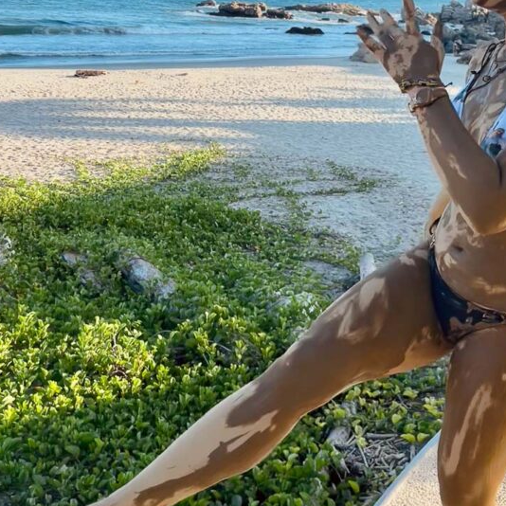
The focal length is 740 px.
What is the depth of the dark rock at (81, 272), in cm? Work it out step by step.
Endpoints: (66, 251), (100, 288)
Actual size ≈ 36.4 cm
Size in pixels = √((100 - 66)² + (288 - 251)²) = 50 px
Distance = focal length × actual size / size in pixels = 740 × 36.4 / 50 = 538.7 cm
